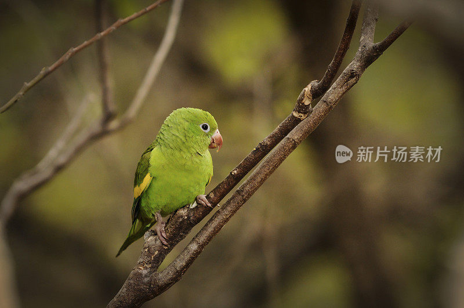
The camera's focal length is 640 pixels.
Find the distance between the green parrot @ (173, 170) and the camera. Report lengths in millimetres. 749mm
